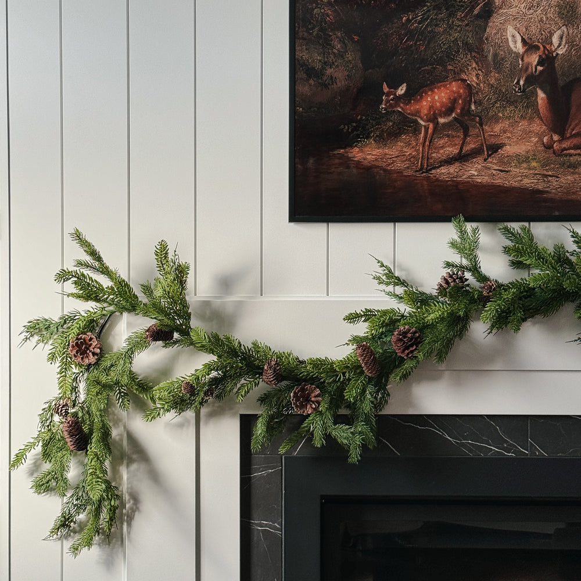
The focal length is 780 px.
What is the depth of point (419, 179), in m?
1.730
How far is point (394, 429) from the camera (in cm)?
173.2
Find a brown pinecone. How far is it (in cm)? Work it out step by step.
Position in the image: (368, 359)
Opposite edges: (359, 343), (375, 376)
Size in the image = sqrt((375 - 359)^2 + (376 - 343)^2) = 37 px
Real size ≈ 7.5 cm
Distance from the camera = focal length * real size / size in the image = 780 * 7.5 / 37 = 158.1 cm
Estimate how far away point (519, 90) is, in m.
1.714
